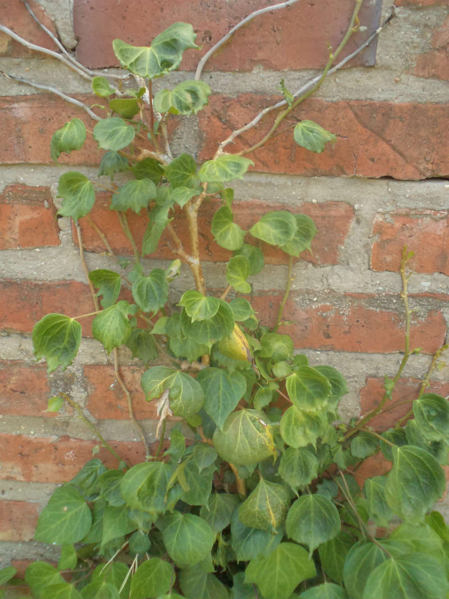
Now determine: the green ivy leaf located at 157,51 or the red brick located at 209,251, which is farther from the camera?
red brick
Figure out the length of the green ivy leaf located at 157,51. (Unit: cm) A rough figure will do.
5
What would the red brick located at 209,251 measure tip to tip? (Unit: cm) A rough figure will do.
22
